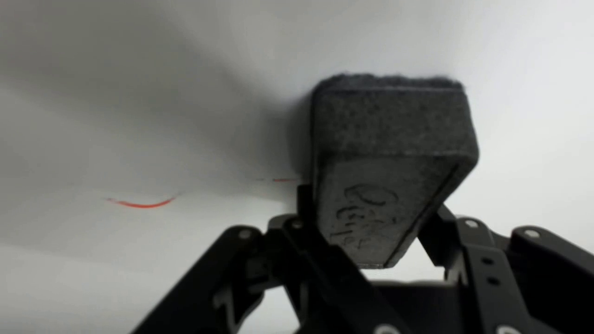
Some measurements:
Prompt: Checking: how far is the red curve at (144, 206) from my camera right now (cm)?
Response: approx. 17.0 cm

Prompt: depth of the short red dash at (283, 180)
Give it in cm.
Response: approx. 16.0 cm

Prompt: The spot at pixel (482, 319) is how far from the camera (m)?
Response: approx. 0.073 m

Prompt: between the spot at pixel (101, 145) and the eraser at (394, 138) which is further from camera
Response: the spot at pixel (101, 145)

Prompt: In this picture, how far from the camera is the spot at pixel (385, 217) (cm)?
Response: approx. 13.4 cm

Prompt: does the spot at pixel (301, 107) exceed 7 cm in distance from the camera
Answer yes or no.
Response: yes

